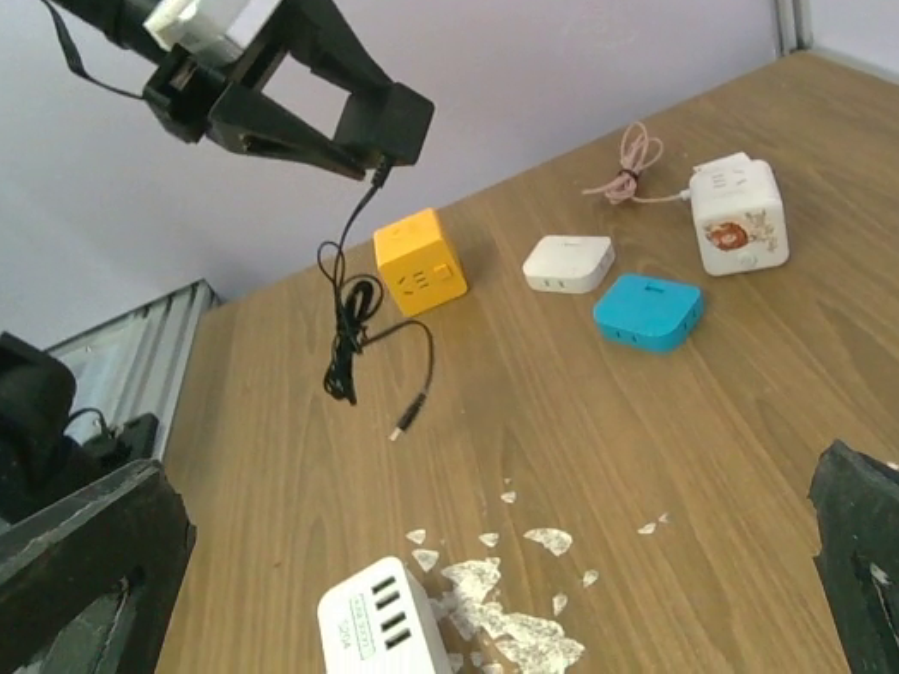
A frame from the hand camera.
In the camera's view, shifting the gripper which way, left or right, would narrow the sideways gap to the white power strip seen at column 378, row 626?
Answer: left
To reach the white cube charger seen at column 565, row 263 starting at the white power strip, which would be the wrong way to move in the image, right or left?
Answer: left
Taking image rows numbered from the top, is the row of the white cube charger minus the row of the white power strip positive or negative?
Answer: negative
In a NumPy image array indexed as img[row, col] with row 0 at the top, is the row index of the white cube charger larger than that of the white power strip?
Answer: no
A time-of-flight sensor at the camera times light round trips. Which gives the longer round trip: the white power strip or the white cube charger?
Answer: the white cube charger
